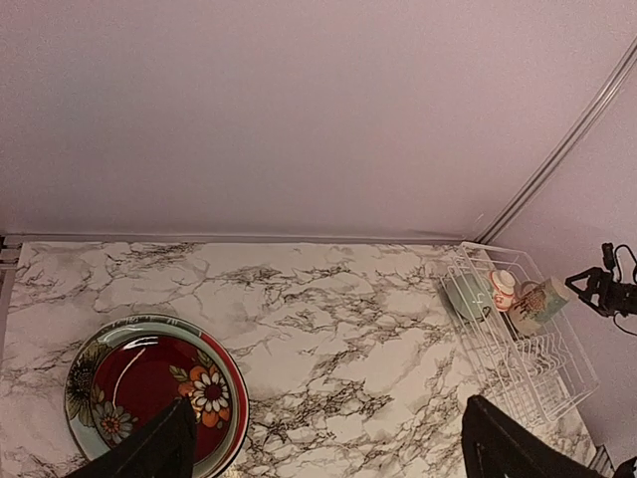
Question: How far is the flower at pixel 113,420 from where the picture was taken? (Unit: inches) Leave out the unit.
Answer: 10.7

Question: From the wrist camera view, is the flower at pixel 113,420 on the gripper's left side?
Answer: yes

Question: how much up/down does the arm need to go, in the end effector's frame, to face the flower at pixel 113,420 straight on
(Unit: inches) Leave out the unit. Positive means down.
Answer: 7.6

